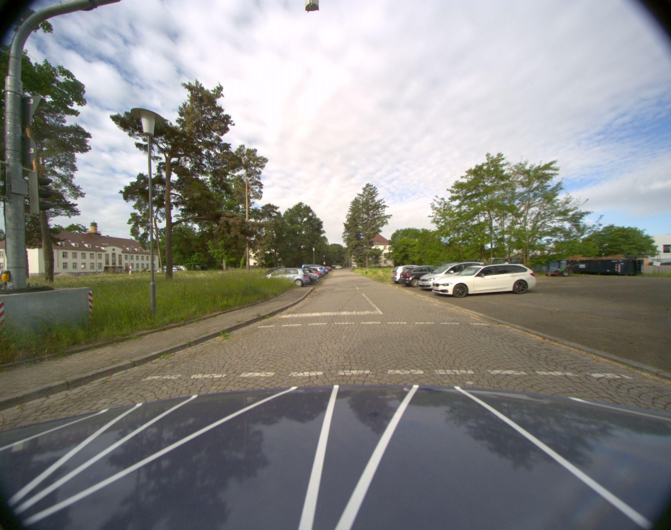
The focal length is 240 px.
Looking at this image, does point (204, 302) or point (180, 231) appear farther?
point (180, 231)

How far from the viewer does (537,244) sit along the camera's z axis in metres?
20.1

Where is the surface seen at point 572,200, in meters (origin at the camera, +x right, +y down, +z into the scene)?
(18.83, -5.32, 18.84)

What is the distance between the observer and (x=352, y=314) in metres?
7.92

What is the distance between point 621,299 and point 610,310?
275 cm

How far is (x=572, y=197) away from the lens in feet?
62.8

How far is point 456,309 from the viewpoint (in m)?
8.95

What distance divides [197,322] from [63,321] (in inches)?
101

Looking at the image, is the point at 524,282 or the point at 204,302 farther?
the point at 524,282

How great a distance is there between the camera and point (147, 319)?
5.92 m

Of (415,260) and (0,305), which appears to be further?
(415,260)

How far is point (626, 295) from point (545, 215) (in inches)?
457

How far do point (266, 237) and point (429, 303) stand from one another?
6179 cm

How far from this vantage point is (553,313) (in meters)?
7.40

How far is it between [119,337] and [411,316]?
760 centimetres

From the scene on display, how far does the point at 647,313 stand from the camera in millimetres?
6906

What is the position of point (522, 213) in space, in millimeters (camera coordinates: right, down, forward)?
(15903, -4656, 20223)

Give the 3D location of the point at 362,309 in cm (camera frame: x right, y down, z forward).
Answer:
(96, 156, 871)

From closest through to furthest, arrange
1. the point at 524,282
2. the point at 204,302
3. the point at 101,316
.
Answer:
1. the point at 101,316
2. the point at 204,302
3. the point at 524,282

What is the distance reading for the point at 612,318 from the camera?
21.0 feet

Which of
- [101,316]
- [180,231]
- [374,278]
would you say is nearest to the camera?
[101,316]

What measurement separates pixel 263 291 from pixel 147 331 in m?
5.44

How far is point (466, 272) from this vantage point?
1205 cm
